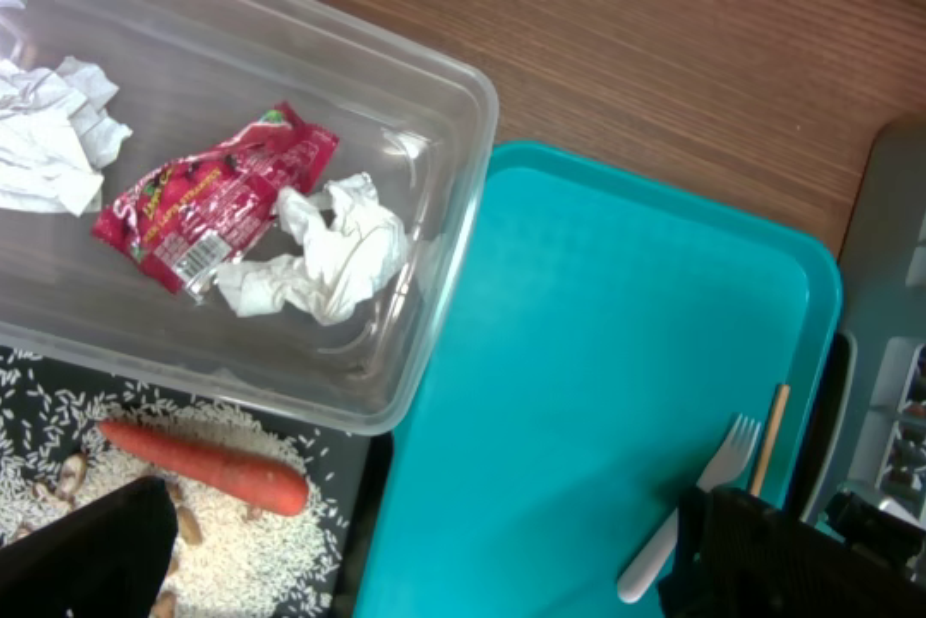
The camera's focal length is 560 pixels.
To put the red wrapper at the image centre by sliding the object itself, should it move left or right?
Right.
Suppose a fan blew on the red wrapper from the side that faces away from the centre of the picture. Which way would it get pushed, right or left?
Right.
